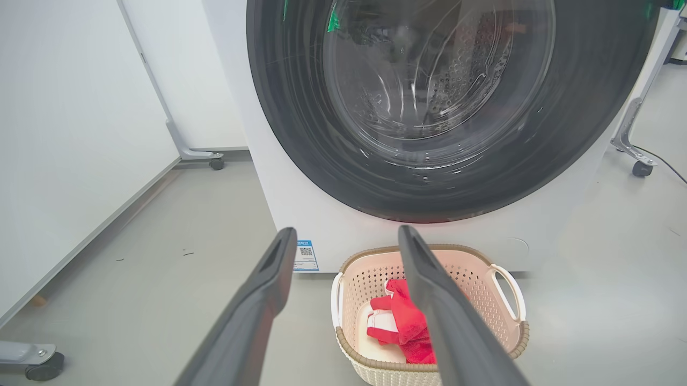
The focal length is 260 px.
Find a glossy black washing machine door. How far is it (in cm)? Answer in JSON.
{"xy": [300, 133], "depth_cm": 38.2}
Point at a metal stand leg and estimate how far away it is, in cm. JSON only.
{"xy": [633, 149], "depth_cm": 89.7}
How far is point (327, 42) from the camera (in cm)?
35.2
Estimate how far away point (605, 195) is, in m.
0.785
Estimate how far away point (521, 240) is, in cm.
50.4
